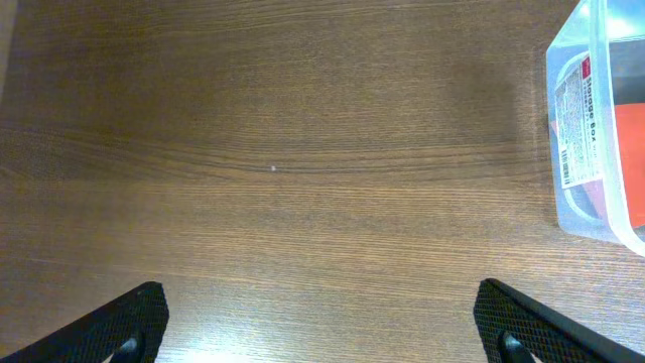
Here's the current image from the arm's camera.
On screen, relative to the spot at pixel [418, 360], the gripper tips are higher.
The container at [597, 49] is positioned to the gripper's right.
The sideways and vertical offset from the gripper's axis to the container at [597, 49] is 16 centimetres right and 6 centimetres up.
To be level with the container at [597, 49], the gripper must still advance 14 centimetres.
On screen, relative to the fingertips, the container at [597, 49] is higher.
